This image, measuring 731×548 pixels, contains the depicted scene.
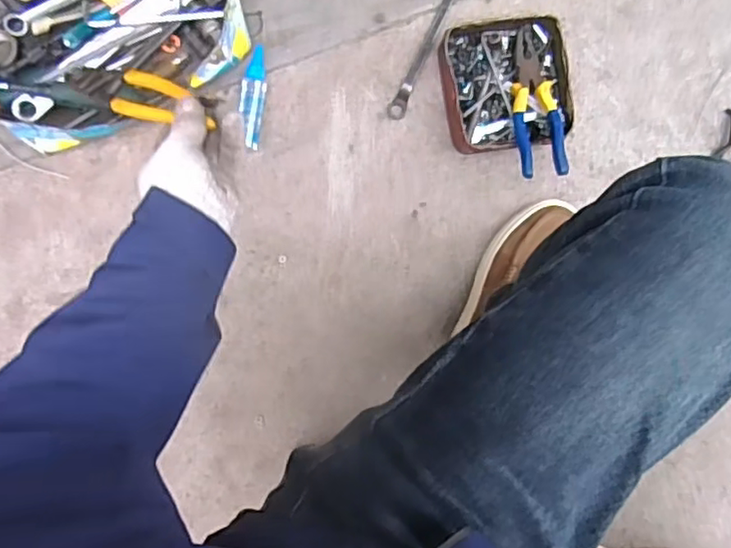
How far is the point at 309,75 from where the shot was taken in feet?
2.66

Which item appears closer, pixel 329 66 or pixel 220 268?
pixel 220 268

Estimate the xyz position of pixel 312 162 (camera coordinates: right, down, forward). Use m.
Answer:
(-0.066, -0.141, 0.810)

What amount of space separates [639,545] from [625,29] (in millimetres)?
708

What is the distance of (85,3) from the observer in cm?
75.8

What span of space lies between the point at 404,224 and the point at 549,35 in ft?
1.01

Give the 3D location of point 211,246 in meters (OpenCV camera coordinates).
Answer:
(-0.121, -0.022, 0.522)

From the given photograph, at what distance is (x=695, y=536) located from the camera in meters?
0.84

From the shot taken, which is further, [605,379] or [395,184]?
[395,184]

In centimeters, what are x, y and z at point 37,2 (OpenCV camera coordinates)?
(-36.1, -30.2, 74.3)

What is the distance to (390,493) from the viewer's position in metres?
0.38

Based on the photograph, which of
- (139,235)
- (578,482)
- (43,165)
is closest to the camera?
(578,482)

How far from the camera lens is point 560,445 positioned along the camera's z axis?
1.171 ft

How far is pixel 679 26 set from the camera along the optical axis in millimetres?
825

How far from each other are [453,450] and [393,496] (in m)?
0.05

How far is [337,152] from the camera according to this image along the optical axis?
81.1cm

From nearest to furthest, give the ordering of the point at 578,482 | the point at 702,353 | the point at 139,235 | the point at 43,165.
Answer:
the point at 702,353 < the point at 578,482 < the point at 139,235 < the point at 43,165

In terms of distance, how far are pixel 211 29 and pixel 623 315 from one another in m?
0.63

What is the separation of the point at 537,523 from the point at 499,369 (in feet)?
0.32

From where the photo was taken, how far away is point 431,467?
373 millimetres

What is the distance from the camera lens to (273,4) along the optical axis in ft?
2.65

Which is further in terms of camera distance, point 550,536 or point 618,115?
point 618,115

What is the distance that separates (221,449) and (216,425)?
0.03 m
